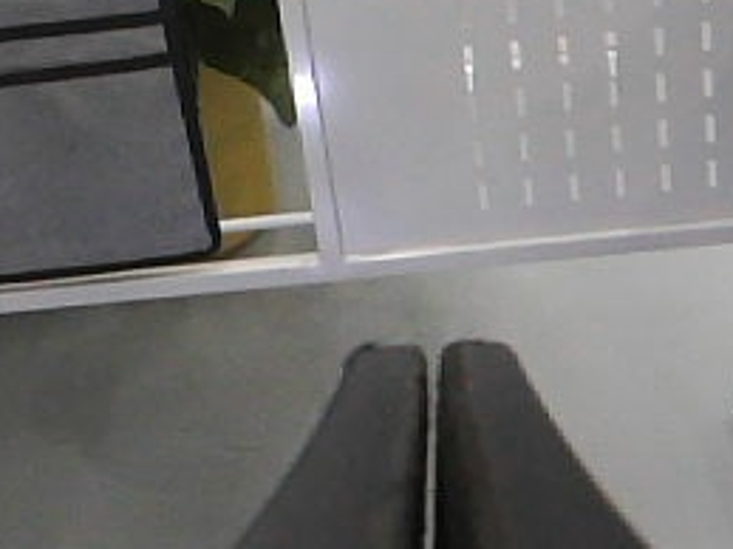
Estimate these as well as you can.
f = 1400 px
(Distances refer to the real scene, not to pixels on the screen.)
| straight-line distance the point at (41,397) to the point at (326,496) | 181.3 centimeters |
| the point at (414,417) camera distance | 10.3 centimeters |
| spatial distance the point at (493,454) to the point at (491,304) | 180.1 centimeters |
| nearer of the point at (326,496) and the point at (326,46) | the point at (326,496) |
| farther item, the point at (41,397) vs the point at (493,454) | the point at (41,397) |
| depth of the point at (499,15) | 111.5 centimeters |
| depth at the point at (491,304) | 189.2 centimeters |
